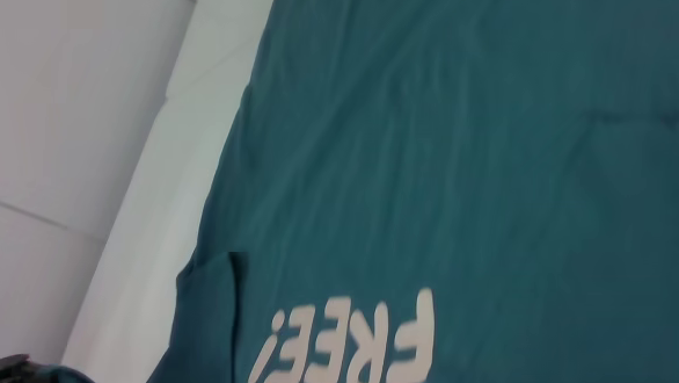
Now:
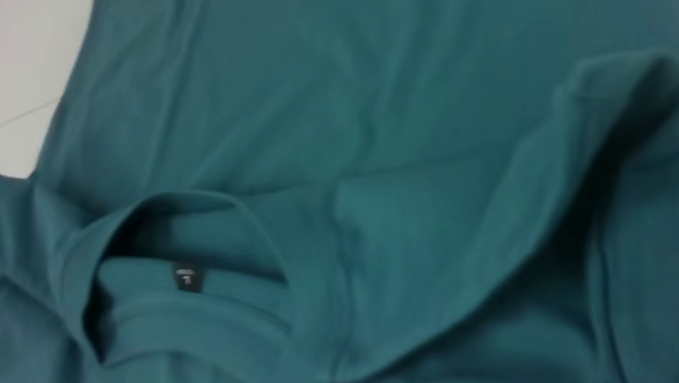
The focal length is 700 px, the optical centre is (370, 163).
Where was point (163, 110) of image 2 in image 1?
[344, 16]
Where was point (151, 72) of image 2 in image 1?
out of view
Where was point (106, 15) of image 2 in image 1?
out of view
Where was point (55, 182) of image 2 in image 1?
[266, 87]
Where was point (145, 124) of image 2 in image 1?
[331, 30]
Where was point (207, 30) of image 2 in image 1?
out of view
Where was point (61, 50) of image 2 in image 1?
out of view
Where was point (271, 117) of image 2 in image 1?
out of view
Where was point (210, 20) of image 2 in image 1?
out of view
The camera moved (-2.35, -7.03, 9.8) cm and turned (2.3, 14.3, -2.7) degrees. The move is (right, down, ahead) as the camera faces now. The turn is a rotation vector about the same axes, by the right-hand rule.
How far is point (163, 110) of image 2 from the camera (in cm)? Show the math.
Match in image 1: (344, 16)
Lens distortion: small
Without the rotation = (344, 16) rotated by (-2.3, -14.3, 2.7) degrees = (171, 35)
Disparity in y = 35 - 110 = -75 px
Pixels from centre = 35 - 163 = -128 px
Depth = (focal length * move down - pixels from centre * move ahead) / disparity = (700 * (-7.03) - (-128) * 9.8) / (-75) = (-4921 - (-1254.4)) / (-75) = -3666.6 / (-75) = 48.9 cm
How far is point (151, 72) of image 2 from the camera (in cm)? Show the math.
Match in image 1: out of view, so can't triangulate
Depth ~ 52.4 cm
